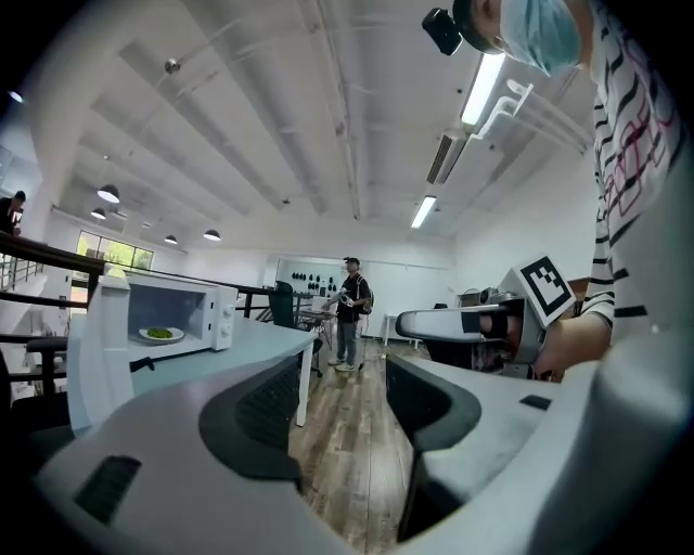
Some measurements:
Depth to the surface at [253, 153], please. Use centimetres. ~270.4 centimetres
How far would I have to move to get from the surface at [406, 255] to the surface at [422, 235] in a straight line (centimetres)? ~84.5 centimetres
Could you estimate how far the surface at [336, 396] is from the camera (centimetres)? ~159.5 centimetres
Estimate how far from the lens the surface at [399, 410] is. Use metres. ~0.074 metres
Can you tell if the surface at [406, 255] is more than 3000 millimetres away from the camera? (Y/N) Y
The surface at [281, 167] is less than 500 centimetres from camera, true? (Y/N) Y
